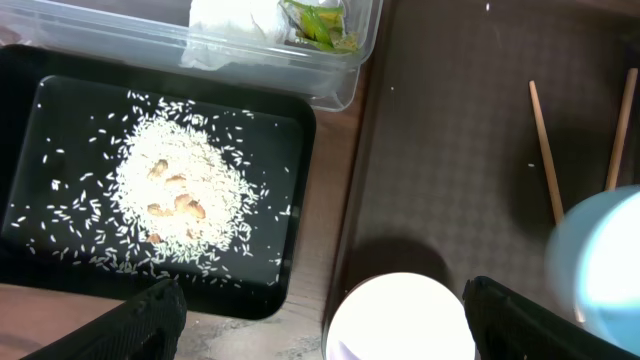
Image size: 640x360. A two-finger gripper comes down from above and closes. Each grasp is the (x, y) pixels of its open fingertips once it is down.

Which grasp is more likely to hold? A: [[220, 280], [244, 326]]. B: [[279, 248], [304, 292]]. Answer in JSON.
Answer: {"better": "A", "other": "slips"}

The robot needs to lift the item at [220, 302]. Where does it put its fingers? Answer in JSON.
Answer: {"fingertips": [[225, 273], [258, 339]]}

